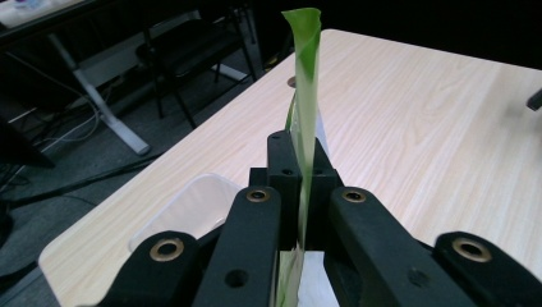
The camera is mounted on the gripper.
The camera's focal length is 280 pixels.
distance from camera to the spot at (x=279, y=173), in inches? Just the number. 3.3
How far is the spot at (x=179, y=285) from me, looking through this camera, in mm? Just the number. 51
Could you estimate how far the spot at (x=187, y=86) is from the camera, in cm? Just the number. 185.0
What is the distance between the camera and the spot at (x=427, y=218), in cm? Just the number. 36.6
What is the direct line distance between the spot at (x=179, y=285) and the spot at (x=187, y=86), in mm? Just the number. 1938
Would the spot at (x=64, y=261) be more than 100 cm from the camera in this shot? No.
